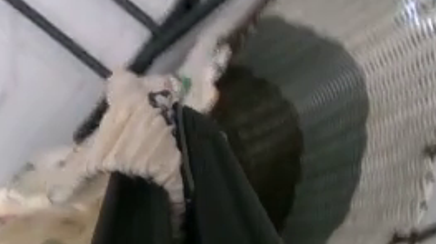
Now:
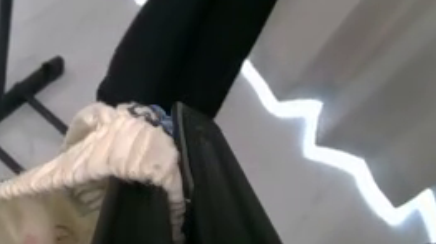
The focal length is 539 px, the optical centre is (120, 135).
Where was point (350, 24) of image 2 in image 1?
out of view
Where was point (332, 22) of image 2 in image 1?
out of view
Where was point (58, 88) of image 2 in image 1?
out of view
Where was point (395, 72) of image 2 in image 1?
out of view
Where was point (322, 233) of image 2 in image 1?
out of view
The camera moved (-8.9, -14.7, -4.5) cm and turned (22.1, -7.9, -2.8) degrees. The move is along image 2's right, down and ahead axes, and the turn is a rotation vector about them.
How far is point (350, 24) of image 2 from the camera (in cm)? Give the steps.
Match in image 1: out of view, so can't triangulate
Depth ≈ 109.7 cm
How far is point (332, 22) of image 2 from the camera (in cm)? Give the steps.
Match in image 1: out of view, so can't triangulate
Depth ≈ 111.8 cm
